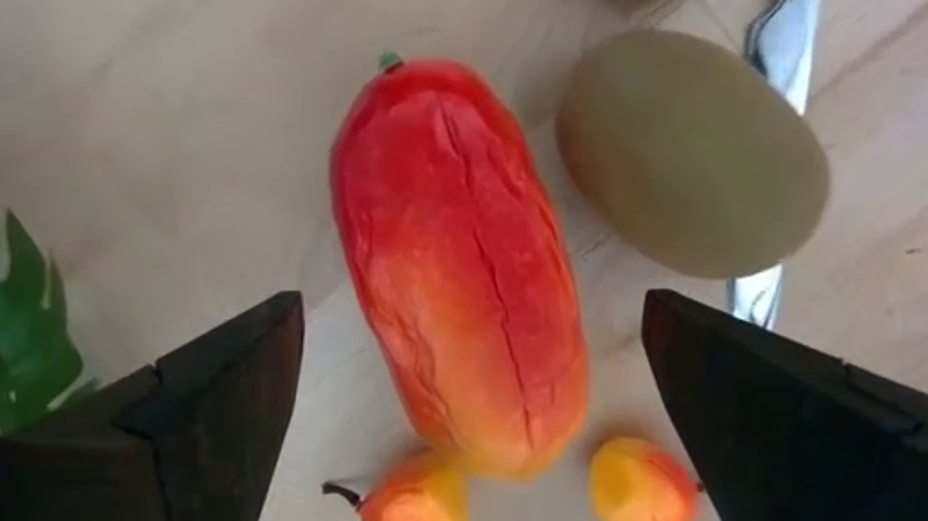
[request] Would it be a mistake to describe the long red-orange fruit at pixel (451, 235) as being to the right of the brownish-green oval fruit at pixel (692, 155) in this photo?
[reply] Yes.
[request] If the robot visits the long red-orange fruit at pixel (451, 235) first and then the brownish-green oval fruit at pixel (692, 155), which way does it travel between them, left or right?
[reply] Right.
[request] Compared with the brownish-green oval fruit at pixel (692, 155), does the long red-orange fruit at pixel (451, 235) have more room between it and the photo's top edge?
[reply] Yes.
